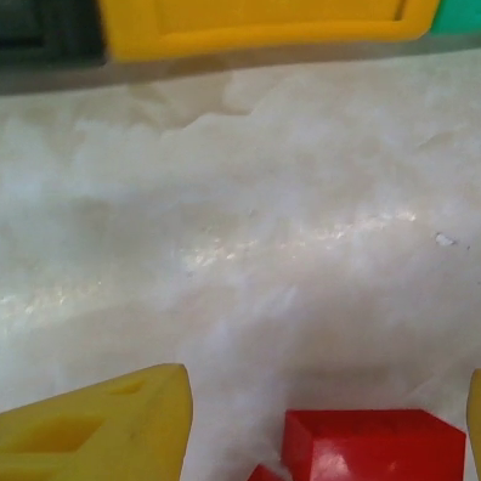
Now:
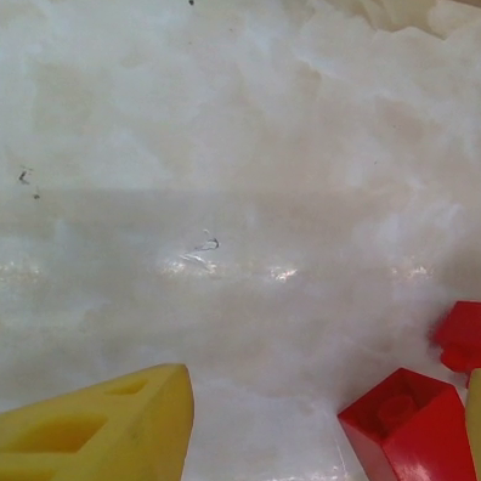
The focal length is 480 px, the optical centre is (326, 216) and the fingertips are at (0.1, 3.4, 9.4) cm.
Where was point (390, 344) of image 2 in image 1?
[239, 451]
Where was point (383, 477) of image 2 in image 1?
out of view
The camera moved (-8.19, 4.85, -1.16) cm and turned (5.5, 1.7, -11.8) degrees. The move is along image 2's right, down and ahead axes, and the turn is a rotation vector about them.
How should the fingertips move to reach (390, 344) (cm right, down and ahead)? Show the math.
Match in image 1: (239, 451)
Lens distortion: small
Without the rotation = (239, 451) rotated by (-5.5, -1.7, 11.8) degrees = (165, 487)
Shift in x = 165 - 390 = -225 px
Pixels from centre = 165 - 326 = -161 px
Depth = (focal length * move right - pixels from centre * move ahead) / shift = (480 * (-8.19) - (-161) * (-1.16)) / (-225) = (-3931.2 - 186.76) / (-225) = -4117.96 / (-225) = 18.3 cm
Right of the camera = (x - centre x) * depth / focal length = (390 - 326) * 18.3 / 480 = 2.4 cm
Down from the camera = (y - centre y) * depth / focal length = (344 - 216) * 18.3 / 480 = 4.9 cm
Offset = (right, down, depth) - fingertips = (2.4, 4.9, 18.3) - (0.1, 3.4, 9.4) = (2.3, 1.5, 8.9) cm
Between the fingers? no
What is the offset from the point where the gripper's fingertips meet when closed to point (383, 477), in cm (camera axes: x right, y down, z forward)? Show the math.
Match in image 1: out of view, so can't triangulate
Depth by eye ≈ 15.5 cm
Right of the camera = (x - centre x) * depth / focal length = (383 - 326) * 15.5 / 480 = 1.8 cm
Down from the camera = (y - centre y) * depth / focal length = (477 - 216) * 15.5 / 480 = 8.4 cm
Offset = (right, down, depth) - fingertips = (1.8, 8.4, 15.5) - (0.1, 3.4, 9.4) = (1.7, 5.0, 6.1) cm
Between the fingers? no
